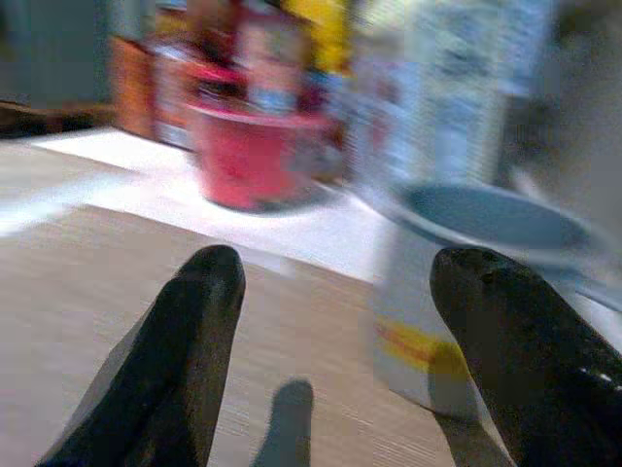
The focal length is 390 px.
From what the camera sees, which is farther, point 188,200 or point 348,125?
point 348,125

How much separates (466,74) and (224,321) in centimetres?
28.3

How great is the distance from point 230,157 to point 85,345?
7.52 inches

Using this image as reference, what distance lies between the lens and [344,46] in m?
0.427

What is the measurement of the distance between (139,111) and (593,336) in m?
0.584

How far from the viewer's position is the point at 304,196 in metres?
0.378

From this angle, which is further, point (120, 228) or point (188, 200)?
point (188, 200)

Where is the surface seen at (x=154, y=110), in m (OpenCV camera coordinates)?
(-0.211, -0.158, 0.525)

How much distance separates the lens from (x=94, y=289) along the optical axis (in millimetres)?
215

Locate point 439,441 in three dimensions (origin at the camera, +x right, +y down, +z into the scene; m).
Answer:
(0.050, 0.082, 0.150)

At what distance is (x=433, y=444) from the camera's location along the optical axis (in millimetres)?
148

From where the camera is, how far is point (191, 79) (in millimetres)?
438

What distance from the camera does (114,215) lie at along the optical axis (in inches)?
12.11

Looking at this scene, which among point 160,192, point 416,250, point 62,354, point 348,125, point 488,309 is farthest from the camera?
point 348,125

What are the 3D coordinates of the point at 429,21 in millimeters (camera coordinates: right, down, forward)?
(83, -145, 275)

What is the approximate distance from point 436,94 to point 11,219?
32.7cm

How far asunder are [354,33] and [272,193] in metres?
0.181

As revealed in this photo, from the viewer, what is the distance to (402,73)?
303 mm

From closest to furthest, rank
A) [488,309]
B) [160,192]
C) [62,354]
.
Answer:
[488,309]
[62,354]
[160,192]

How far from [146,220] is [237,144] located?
3.69 inches

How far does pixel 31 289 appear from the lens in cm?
20.8

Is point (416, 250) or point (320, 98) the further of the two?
point (320, 98)

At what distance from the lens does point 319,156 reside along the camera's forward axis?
0.358 m
